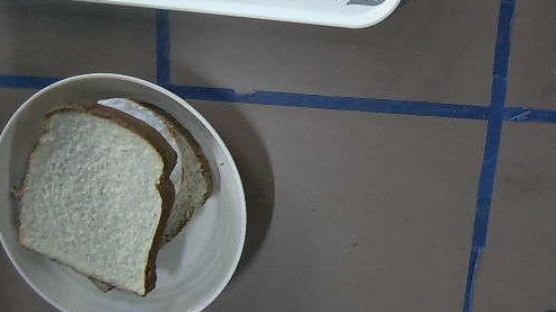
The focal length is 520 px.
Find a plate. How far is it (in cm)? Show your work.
Position in the image: (197, 261)
Endpoints: (21, 105), (213, 297)
Apparent size = sqrt((213 - 21)**2 + (297 - 105)**2) = 272 px
Physical size ~ 19.9 cm
Distance = focal length * physical size / apparent size = 520 * 19.9 / 272 = 38.0 cm
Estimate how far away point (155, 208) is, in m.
0.365
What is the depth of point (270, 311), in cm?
42.4
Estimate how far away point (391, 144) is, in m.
0.386
